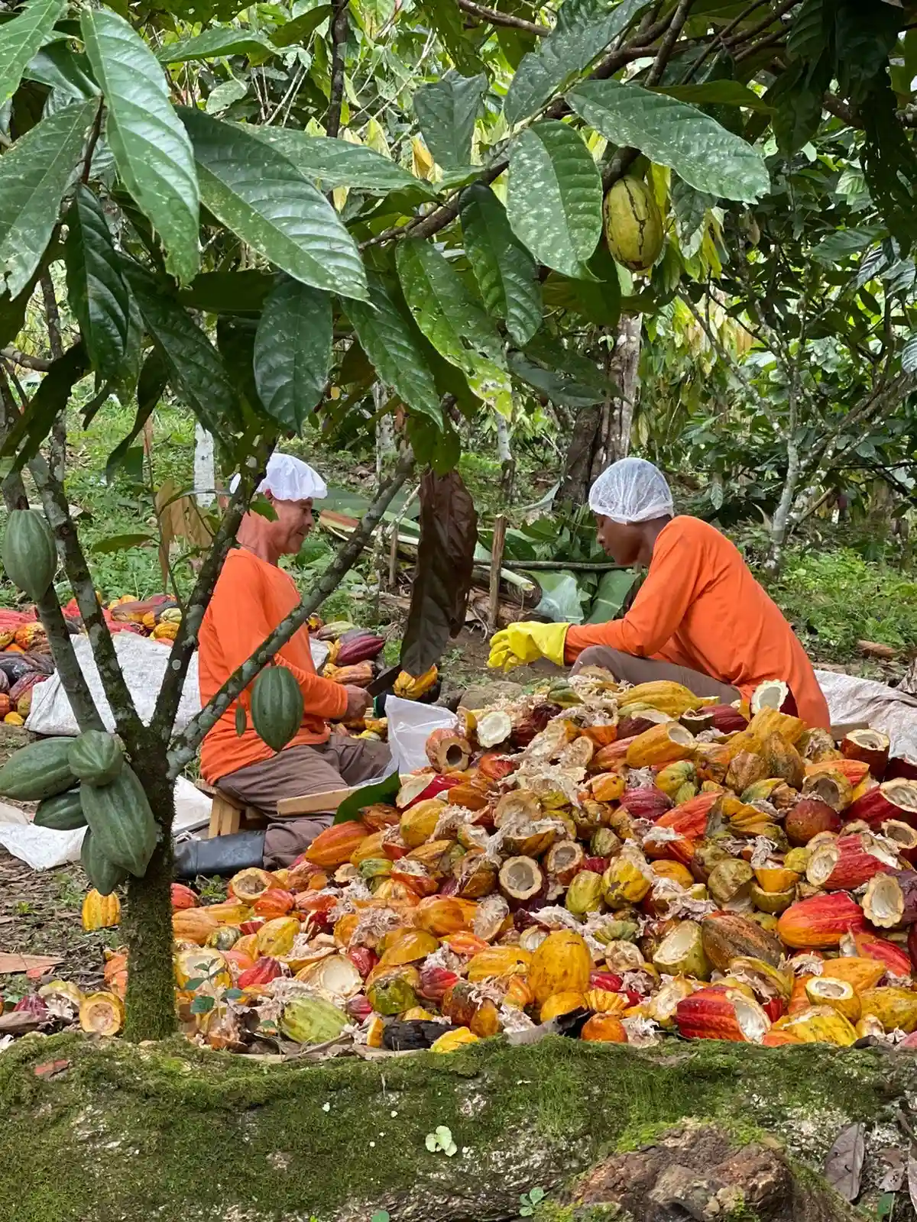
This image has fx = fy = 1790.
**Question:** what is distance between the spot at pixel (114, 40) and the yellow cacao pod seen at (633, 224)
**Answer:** Somewhere around 0.82 meters.

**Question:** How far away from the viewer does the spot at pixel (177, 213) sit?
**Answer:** Depth: 1.97 meters.

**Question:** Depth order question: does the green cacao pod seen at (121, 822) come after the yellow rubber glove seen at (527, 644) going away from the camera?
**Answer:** no

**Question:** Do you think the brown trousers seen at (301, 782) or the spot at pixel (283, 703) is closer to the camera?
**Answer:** That would be the spot at pixel (283, 703).

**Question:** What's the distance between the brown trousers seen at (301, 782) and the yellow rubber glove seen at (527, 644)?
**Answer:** Approximately 0.69 meters.

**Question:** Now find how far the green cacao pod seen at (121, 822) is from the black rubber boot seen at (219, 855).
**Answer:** Close to 1.58 meters.

